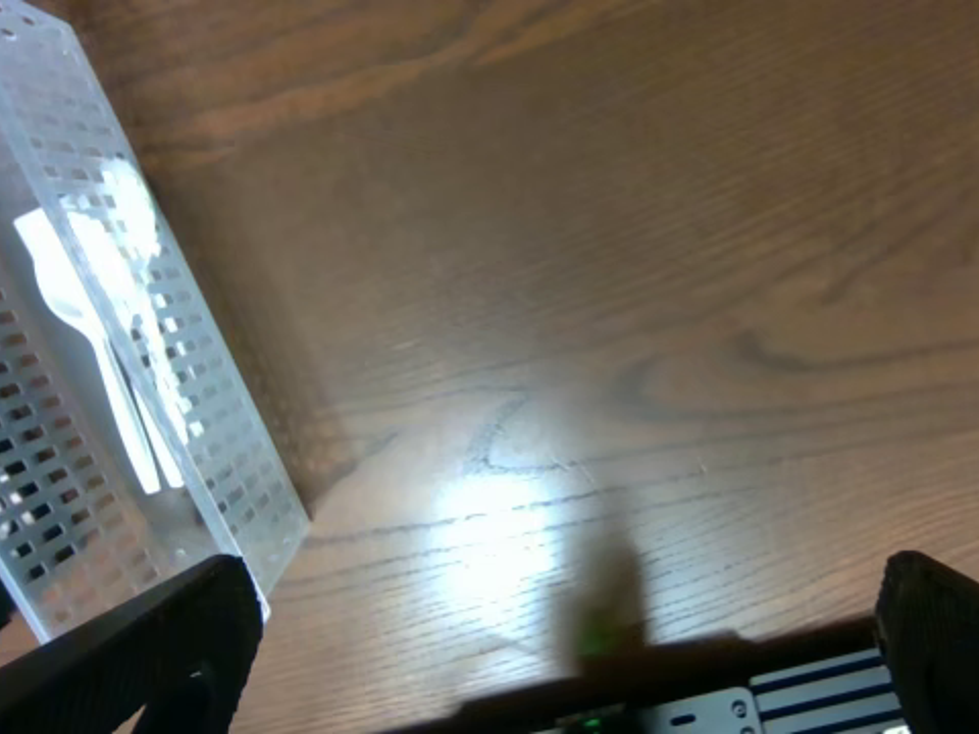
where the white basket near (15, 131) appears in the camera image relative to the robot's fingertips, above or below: above
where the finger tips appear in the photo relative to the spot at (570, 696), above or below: above
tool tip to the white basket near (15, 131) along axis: 22.5 centimeters
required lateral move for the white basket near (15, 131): left
